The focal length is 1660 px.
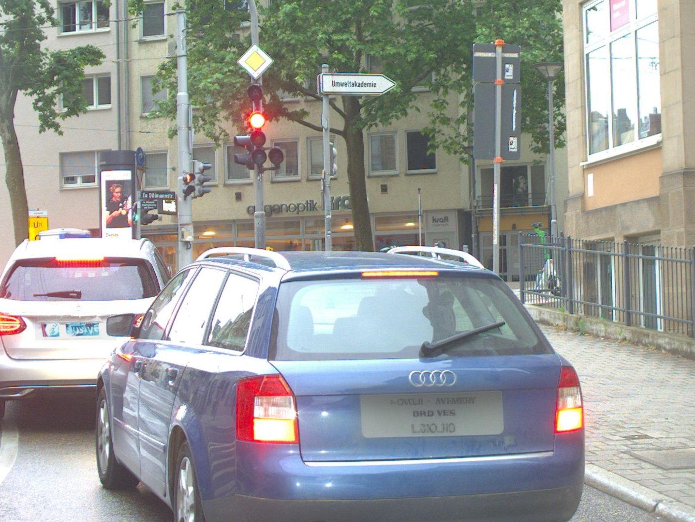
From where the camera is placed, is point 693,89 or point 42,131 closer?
point 693,89

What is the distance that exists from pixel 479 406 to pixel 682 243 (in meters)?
13.3

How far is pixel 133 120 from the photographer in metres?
64.5

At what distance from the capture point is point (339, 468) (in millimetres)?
6597

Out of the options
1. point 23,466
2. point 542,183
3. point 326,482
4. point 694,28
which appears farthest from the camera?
point 542,183

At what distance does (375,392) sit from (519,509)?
2.49 feet

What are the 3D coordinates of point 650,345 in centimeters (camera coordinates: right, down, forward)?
(338, 93, 1852)

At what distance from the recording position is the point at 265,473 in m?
6.58

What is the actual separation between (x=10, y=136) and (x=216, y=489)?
6132 cm

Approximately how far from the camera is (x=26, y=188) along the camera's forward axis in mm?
54149

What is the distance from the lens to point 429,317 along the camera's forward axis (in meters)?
7.05

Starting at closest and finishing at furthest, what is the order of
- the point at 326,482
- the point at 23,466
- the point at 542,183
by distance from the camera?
1. the point at 326,482
2. the point at 23,466
3. the point at 542,183

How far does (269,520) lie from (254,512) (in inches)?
6.0

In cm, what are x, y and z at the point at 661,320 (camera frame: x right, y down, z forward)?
(392, 74, 2075)

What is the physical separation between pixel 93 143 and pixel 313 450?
59.5m

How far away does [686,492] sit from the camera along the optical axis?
941cm

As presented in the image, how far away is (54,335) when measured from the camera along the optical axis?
41.0ft

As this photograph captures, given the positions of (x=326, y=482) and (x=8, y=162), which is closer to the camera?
(x=326, y=482)

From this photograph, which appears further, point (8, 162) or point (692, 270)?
point (8, 162)

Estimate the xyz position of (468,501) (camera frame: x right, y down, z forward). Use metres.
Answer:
(0.49, 0.96, 6.64)

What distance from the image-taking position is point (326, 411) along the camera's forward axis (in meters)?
6.62

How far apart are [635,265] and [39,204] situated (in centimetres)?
3591

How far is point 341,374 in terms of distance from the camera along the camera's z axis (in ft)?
21.8
